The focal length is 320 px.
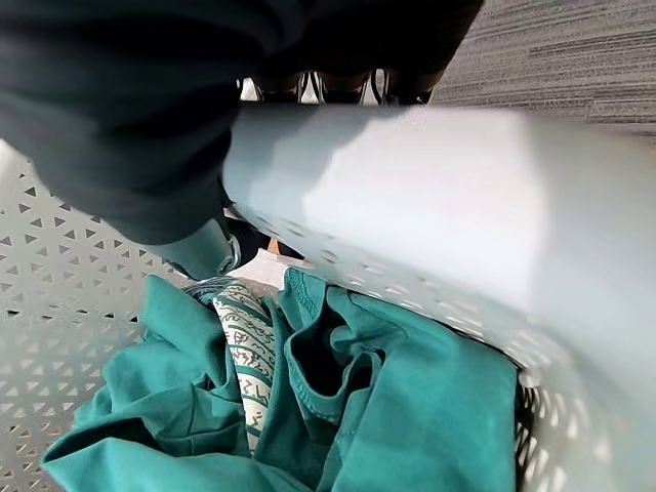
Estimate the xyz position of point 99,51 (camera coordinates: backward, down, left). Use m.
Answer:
(-0.039, -0.025, 0.026)

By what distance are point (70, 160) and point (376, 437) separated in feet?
0.324

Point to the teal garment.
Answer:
(390, 411)

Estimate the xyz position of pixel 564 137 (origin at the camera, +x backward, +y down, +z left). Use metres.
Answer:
(-0.043, -0.017, -0.034)

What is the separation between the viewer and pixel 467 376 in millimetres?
99

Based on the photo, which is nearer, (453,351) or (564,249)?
(564,249)

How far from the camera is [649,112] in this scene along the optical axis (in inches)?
19.75

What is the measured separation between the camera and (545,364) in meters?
0.069

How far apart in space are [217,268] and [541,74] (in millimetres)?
808

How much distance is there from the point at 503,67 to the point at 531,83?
0.081 meters

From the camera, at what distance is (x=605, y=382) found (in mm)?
51

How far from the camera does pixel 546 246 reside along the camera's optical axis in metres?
0.043

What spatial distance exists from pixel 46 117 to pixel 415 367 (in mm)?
109

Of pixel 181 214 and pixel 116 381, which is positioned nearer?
pixel 181 214

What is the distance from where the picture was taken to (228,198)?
7.4 centimetres

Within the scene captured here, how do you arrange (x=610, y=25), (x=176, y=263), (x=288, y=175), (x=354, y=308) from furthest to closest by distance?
(x=610, y=25) > (x=354, y=308) > (x=176, y=263) > (x=288, y=175)

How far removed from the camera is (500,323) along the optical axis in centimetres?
6.3

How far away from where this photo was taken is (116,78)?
41 mm
